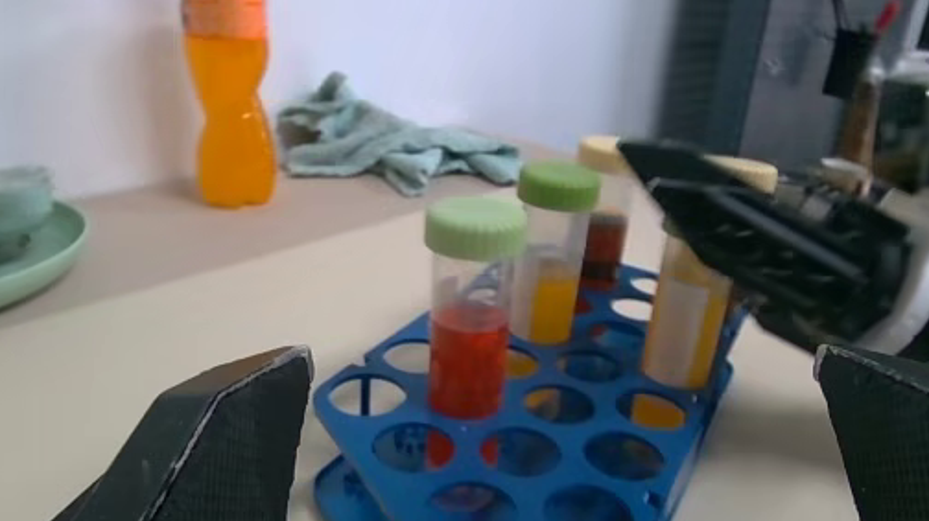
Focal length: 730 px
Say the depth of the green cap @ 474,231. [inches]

8.8

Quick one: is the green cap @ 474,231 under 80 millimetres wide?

Yes

